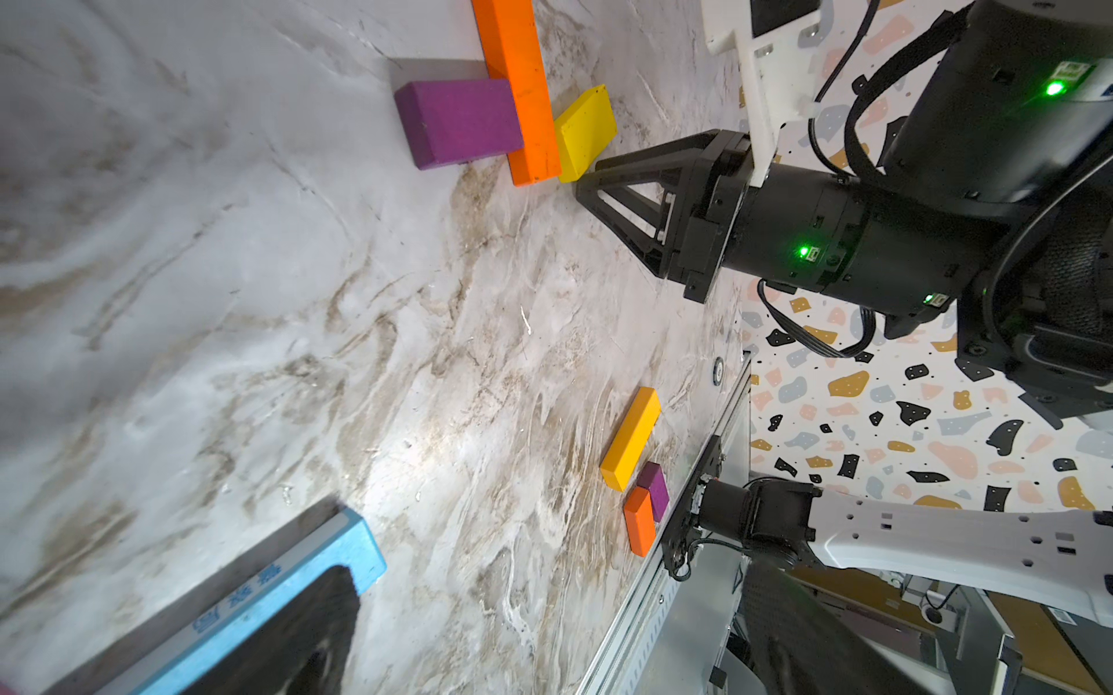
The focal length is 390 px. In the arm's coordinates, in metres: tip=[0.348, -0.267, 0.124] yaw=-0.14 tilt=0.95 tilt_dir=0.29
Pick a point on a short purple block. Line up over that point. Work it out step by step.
Short purple block: at (458, 114)
Where the gripper would land: (343, 469)
Gap right in the image ≈ 0.049 m
Gap up in the image ≈ 0.141 m
Image right, in the arm's axes = (cos(yaw), sin(yaw)) = (cos(-0.14), sin(-0.14)) = (0.990, -0.140)
Image up, in the arm's axes = (-sin(yaw), cos(yaw)) = (0.140, 0.990)
Move = gap right * image right + gap up * image up = 0.049 * (0.990, -0.140) + 0.141 * (0.140, 0.990) = (0.068, 0.133) m
Target = tip + move = (0.348, -0.267) + (0.068, 0.133) = (0.416, -0.134) m
Distance to move = sqrt(0.068^2 + 0.133^2) = 0.149 m
Lined up before the move (within 0.02 m)? 0.149 >= 0.02, so no
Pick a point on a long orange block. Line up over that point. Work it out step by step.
Long orange block: at (639, 505)
Where the gripper would land: (343, 469)
Gap right in the image ≈ 0.258 m
Gap up in the image ≈ -0.112 m
Image right, in the arm's axes = (cos(yaw), sin(yaw)) = (cos(-0.14), sin(-0.14)) = (0.990, -0.140)
Image up, in the arm's axes = (-sin(yaw), cos(yaw)) = (0.140, 0.990)
Move = gap right * image right + gap up * image up = 0.258 * (0.990, -0.140) + (-0.112) * (0.140, 0.990) = (0.240, -0.147) m
Target = tip + move = (0.348, -0.267) + (0.240, -0.147) = (0.588, -0.414) m
Distance to move = sqrt(0.240^2 + (-0.147)^2) = 0.281 m
Lined up before the move (within 0.02 m)? 0.281 >= 0.02, so no
